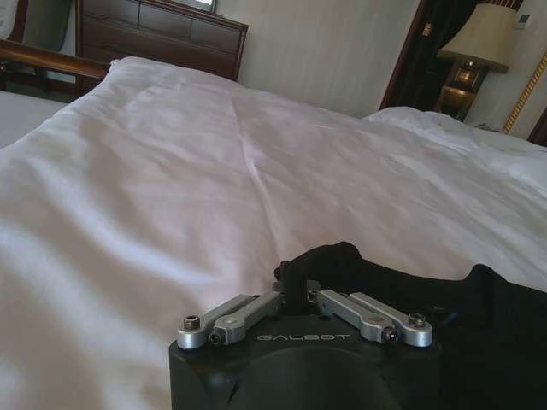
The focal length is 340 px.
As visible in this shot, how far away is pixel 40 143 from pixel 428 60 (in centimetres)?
356.1

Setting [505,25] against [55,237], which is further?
[505,25]

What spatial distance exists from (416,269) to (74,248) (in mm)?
311

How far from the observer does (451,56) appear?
2127mm

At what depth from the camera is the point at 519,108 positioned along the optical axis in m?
2.04

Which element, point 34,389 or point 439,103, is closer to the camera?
point 34,389

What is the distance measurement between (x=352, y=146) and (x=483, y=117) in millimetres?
2007

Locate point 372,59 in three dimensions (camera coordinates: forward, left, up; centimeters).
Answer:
(328.1, -94.6, 147.4)

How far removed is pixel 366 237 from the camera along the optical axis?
0.37m

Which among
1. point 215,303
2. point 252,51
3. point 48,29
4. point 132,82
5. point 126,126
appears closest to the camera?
point 215,303

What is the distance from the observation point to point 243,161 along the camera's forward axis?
475mm

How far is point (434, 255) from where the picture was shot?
0.39 meters

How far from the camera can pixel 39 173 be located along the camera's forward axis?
0.32m

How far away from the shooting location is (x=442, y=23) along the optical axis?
3.06m

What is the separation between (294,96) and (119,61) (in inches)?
92.27

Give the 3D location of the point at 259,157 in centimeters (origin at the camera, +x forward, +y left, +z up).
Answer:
(49.8, 2.4, 7.7)

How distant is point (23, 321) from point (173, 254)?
10.5cm

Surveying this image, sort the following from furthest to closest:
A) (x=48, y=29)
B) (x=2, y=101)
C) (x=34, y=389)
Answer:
(x=48, y=29) > (x=2, y=101) > (x=34, y=389)

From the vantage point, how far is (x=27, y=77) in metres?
2.56

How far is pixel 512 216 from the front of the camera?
59.2cm

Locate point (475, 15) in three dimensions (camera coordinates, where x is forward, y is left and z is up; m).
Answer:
(2.023, -1.210, 1.176)

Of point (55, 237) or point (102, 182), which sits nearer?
point (55, 237)

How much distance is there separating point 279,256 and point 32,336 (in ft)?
0.56
